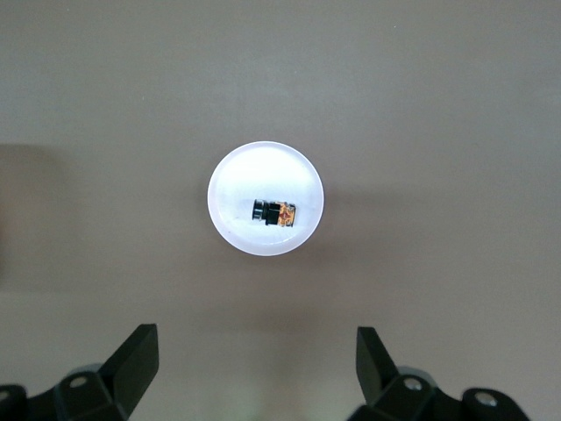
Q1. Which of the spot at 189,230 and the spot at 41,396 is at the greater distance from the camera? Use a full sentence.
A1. Out of the spot at 189,230 and the spot at 41,396, the one further from the camera is the spot at 189,230.

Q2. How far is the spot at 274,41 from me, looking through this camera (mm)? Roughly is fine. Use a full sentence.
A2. The depth of the spot at 274,41 is 511 millimeters.

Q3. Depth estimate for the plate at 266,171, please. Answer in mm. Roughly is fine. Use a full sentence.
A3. From the viewpoint of this photo, the plate at 266,171 is 550 millimeters away.

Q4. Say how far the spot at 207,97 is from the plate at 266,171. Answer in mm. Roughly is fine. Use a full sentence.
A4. The segment joining the spot at 207,97 and the plate at 266,171 has a length of 147 millimeters.

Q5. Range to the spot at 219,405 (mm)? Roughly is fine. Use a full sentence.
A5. The spot at 219,405 sits 643 millimeters from the camera.

